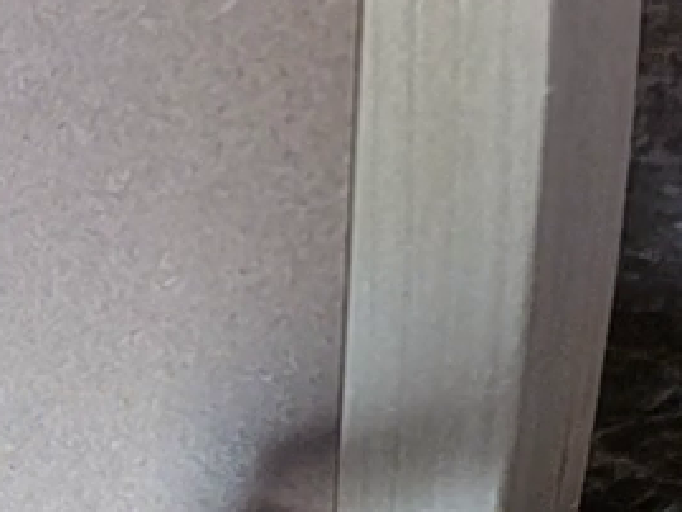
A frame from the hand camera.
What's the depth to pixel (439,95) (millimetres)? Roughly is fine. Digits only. 72
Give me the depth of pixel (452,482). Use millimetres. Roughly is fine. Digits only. 81
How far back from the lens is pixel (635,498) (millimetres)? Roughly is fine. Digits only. 95
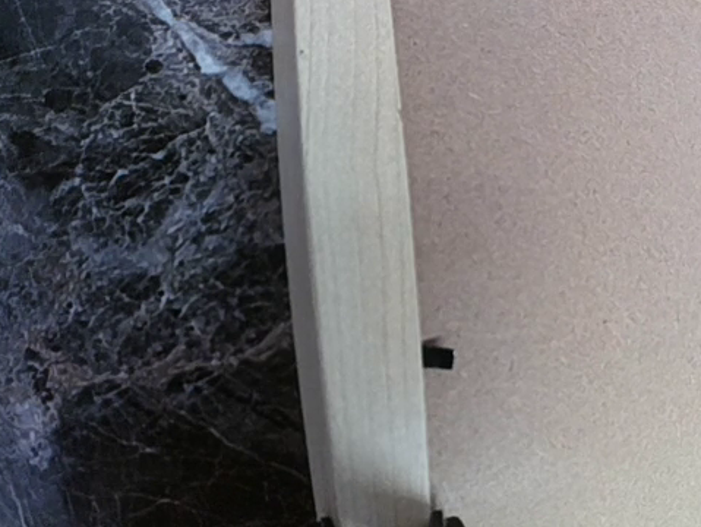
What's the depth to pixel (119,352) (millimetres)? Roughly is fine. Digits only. 94
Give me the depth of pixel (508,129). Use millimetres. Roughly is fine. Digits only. 108
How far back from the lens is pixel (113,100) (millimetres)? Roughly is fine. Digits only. 93
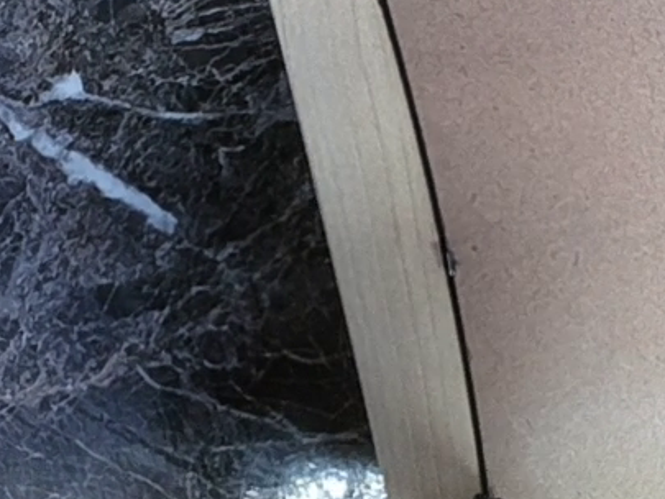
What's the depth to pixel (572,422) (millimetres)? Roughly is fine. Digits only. 117
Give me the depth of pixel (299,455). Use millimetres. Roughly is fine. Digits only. 123
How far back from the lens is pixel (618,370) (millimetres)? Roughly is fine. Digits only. 117
